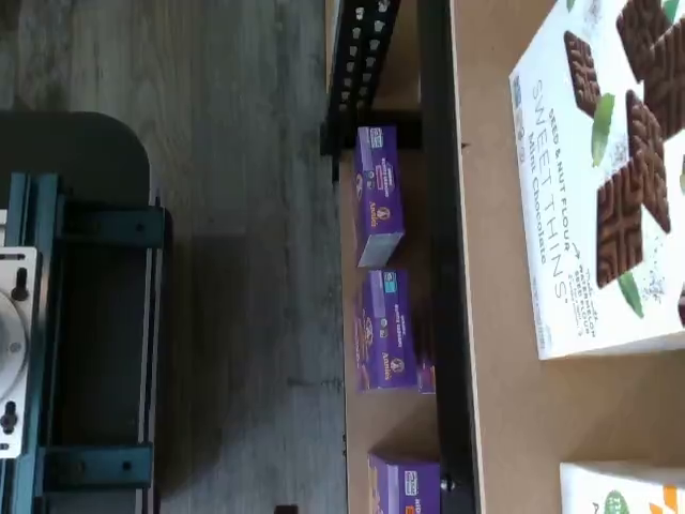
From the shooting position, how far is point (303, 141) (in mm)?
1073

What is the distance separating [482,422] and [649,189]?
0.432 ft

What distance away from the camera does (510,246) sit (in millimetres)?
305

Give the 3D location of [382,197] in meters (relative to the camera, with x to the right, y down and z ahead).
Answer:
(0.037, -0.085, 0.768)

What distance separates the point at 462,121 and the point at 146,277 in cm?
45.7

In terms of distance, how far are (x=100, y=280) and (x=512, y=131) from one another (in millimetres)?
492

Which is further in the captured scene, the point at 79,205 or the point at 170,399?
the point at 170,399

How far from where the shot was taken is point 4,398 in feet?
1.847

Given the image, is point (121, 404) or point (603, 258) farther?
point (121, 404)

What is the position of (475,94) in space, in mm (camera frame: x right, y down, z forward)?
(62, -86, 321)

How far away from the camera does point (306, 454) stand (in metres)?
0.960

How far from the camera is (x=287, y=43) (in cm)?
111.0

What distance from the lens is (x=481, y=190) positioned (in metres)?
0.310

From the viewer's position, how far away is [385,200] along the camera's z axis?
0.767 m

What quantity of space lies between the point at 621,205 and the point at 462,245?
0.101m

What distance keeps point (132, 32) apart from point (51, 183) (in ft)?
1.885

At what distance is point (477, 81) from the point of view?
323 mm

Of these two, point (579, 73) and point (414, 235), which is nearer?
point (579, 73)

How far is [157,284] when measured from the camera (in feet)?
2.366

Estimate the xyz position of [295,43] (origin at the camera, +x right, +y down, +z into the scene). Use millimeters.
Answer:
(-96, -386, 1112)

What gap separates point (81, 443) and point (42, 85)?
0.673m

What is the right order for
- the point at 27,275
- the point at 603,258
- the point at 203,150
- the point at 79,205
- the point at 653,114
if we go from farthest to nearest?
the point at 203,150 > the point at 79,205 > the point at 27,275 > the point at 603,258 > the point at 653,114

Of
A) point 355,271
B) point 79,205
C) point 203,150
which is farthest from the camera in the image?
point 203,150
